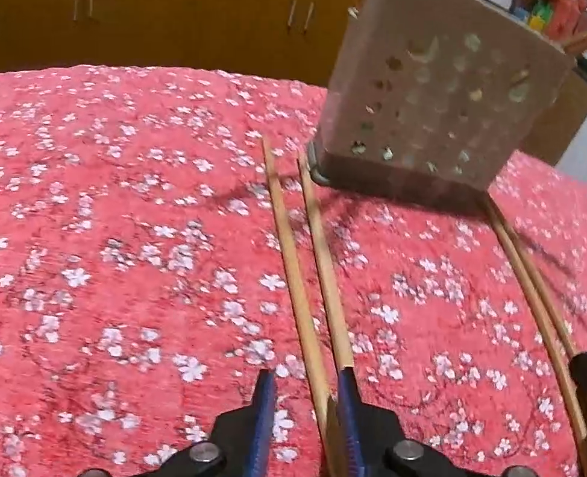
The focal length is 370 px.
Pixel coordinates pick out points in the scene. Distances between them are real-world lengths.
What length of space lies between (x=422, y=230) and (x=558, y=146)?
1981 mm

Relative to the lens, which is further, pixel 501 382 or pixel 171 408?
pixel 501 382

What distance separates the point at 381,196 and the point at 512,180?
0.192 meters

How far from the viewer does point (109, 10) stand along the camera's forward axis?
3.248 feet

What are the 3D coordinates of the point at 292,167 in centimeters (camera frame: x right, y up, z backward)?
(-0.1, 4.7, -24.2)

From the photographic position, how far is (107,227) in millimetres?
171

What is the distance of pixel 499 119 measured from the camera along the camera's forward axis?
200 millimetres

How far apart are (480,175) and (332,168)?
0.105m

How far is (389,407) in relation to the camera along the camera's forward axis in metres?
0.137

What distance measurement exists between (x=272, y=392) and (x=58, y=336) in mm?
93

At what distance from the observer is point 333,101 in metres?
0.217

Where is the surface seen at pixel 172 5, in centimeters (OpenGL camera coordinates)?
(-41.0, 80.2, -103.3)

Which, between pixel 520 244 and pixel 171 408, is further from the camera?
pixel 520 244

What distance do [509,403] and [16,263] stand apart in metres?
0.252

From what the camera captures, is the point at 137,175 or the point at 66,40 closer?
the point at 137,175

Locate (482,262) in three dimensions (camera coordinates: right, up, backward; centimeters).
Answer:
(12.3, -1.3, -22.2)

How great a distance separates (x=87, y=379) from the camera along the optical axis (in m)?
0.117

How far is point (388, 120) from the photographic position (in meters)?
0.205

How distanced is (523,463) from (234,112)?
0.297m

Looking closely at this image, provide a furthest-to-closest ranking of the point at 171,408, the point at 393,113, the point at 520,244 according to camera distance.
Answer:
the point at 520,244, the point at 393,113, the point at 171,408

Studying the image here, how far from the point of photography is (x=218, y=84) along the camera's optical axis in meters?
0.312

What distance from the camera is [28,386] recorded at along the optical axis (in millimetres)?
107

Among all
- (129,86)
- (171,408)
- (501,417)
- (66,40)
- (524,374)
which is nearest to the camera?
(171,408)
